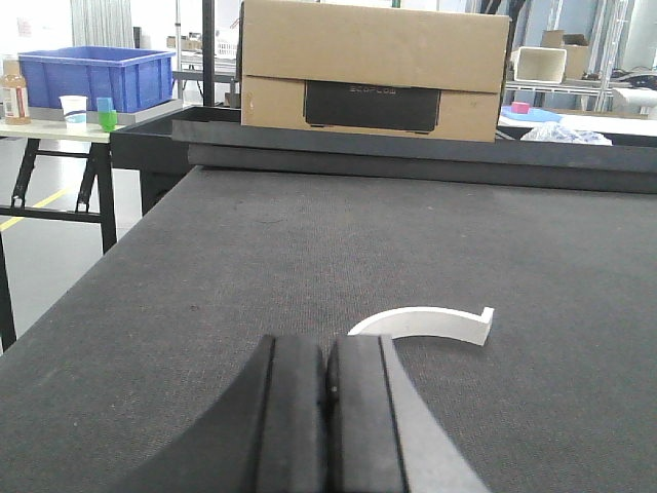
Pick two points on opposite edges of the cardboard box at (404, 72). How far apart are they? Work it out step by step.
Physical span ~ 44.7 cm
Edges: (242, 61), (501, 80)
Apparent span = sqrt((501 - 242)**2 + (80 - 61)**2) = 260 px
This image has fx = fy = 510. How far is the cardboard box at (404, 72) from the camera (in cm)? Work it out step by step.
Depth = focal length * physical span / apparent span = 510 * 44.7 / 260 = 87.7 cm
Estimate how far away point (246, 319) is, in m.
0.431
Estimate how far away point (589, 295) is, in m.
0.516
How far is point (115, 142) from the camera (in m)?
1.239
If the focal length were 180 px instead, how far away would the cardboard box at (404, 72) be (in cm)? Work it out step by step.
Depth = focal length * physical span / apparent span = 180 * 44.7 / 260 = 30.9 cm
